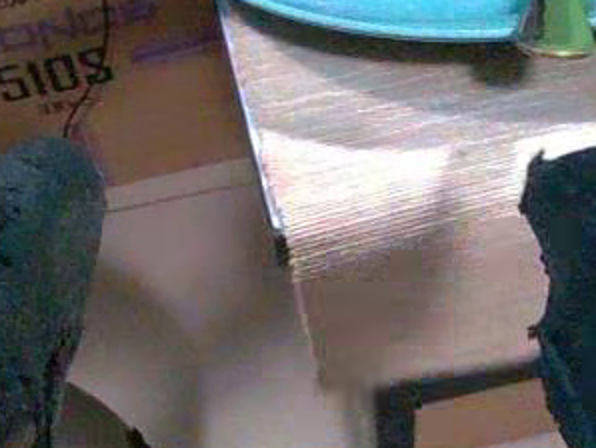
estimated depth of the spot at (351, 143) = 233 millimeters
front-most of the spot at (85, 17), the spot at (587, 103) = The spot at (587, 103)
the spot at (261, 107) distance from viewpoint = 244 millimeters
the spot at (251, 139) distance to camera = 240 millimeters
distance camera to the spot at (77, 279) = 90 millimeters
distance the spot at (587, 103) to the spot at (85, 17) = 772 millimeters
